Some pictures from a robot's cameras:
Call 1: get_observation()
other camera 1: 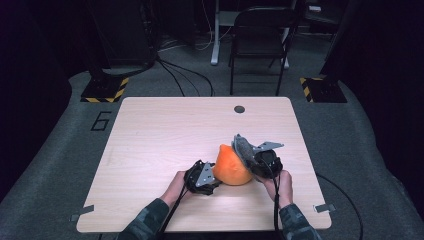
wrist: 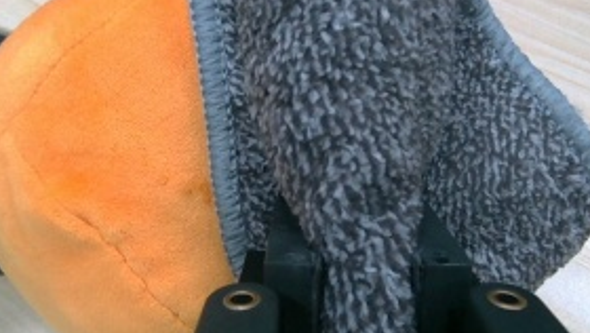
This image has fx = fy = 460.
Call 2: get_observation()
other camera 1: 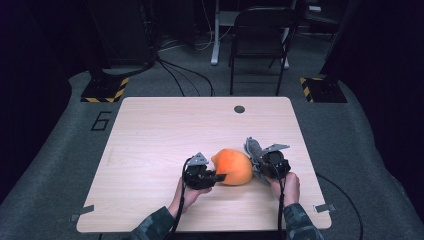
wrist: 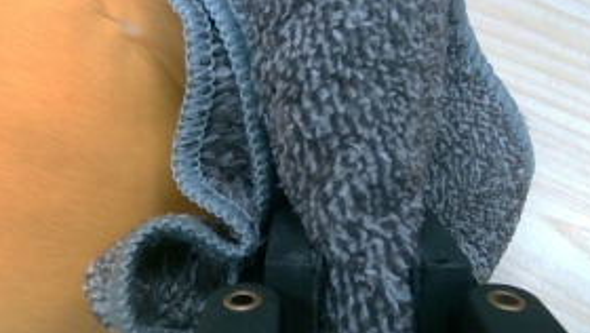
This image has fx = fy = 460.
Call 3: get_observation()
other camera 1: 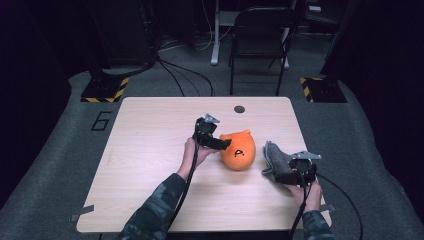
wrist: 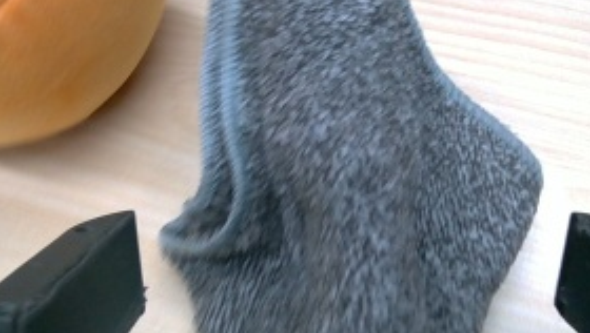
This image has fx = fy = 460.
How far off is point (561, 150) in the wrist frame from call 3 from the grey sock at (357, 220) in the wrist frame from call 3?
Around 4.6 inches
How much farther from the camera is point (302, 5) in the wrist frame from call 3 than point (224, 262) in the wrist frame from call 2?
1.7 inches
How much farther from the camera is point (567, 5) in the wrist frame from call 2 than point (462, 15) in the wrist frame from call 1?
3.9 inches
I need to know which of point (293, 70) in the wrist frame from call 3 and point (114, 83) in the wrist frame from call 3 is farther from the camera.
Point (114, 83) in the wrist frame from call 3
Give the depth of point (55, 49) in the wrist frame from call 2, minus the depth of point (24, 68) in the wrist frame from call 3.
-1.6 inches
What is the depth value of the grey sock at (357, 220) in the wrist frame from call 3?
Around 4.8 inches
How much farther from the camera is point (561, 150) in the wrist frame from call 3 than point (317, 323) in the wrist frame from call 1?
4.4 inches
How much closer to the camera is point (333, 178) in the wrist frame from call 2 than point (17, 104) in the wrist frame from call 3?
2.6 inches
